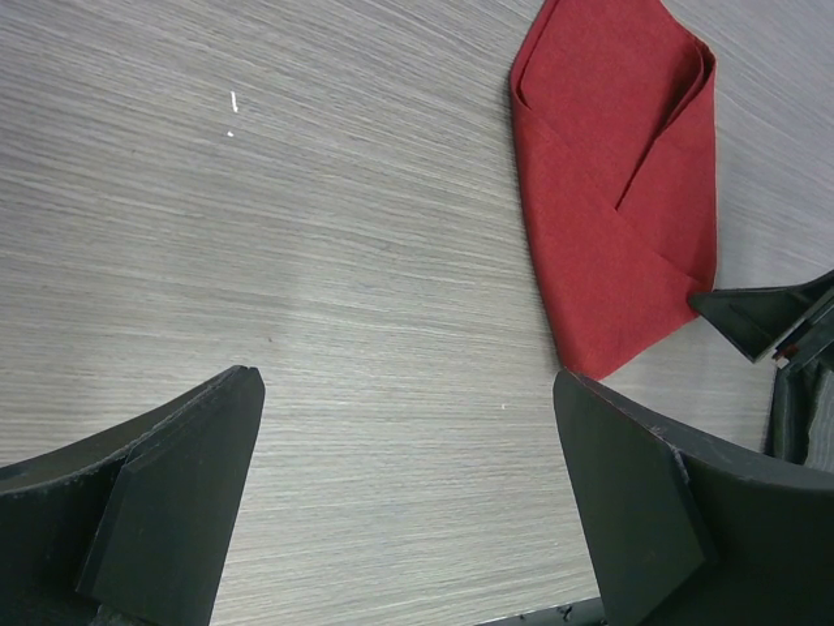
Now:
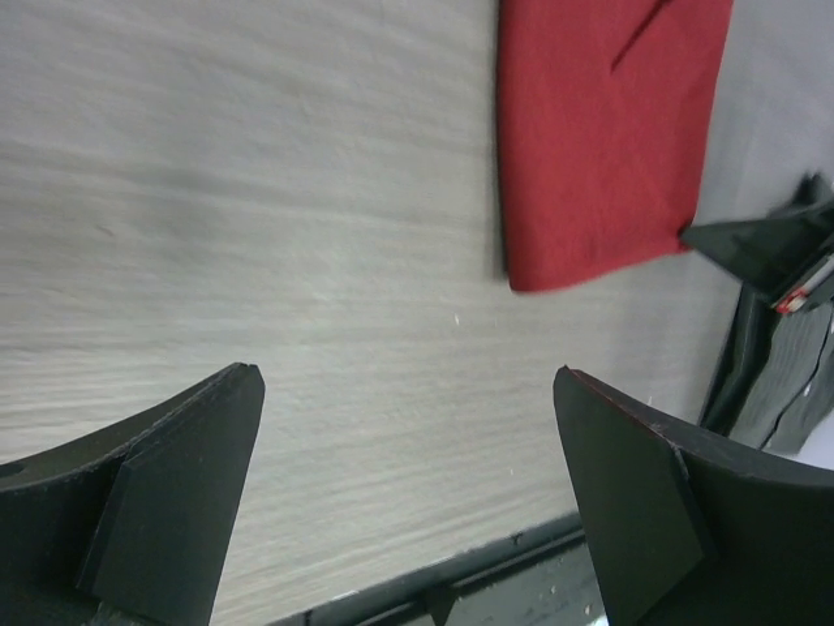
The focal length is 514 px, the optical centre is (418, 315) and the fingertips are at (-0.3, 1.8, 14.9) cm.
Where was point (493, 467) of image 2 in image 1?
[539, 537]
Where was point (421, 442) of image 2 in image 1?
[476, 507]
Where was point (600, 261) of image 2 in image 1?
[631, 341]
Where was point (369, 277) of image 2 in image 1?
[432, 372]
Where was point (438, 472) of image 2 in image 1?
[490, 535]
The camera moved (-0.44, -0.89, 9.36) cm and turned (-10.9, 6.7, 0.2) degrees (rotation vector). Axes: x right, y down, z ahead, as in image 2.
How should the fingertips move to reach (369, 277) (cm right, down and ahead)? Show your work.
Same point in image 1: (432, 372)
Lens distortion: small
With the camera's turn undone = (432, 372) rotated by (10.9, -6.7, -0.2) degrees = (372, 274)
Disparity in x = 372 - 369 = 3 px, too small to triangulate
Depth by eye: about 26.5 cm
Right of the camera = (x - centre x) * depth / focal length = (369 - 418) * 26.5 / 514 = -2.5 cm
Down from the camera = (y - centre y) * depth / focal length = (277 - 315) * 26.5 / 514 = -2.0 cm
Offset = (right, down, depth) - fingertips = (-2.5, -2.0, 26.5) - (-0.3, 1.8, 14.9) = (-2.2, -3.8, 11.6) cm
Between the fingers? no
